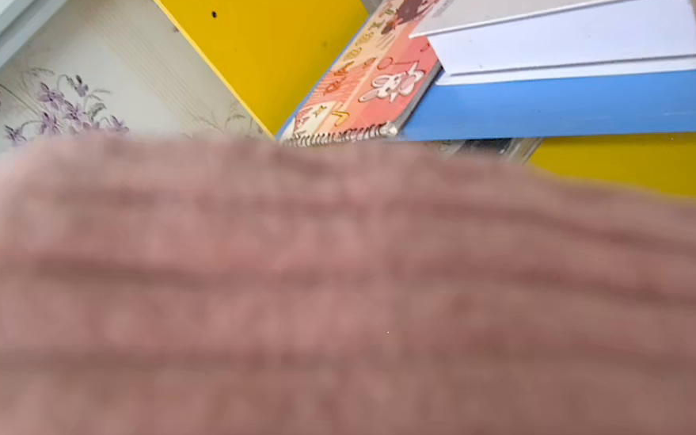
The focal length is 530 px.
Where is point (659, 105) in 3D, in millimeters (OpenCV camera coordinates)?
(167, -54, 288)

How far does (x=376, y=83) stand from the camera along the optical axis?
0.529 meters

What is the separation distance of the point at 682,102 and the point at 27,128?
0.629 meters

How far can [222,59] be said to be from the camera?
0.602 metres

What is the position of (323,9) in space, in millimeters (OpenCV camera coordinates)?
(-28, -227, 670)

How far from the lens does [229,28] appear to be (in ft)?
1.982

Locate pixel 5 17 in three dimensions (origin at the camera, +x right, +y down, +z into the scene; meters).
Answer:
(-0.340, -0.181, 0.566)

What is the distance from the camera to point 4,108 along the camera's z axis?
603 millimetres

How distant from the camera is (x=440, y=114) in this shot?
43.2 centimetres

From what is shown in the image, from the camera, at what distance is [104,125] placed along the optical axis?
0.655 m

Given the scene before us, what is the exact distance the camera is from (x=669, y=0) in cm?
27.8

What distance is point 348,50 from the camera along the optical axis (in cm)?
64.6

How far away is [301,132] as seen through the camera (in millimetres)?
568
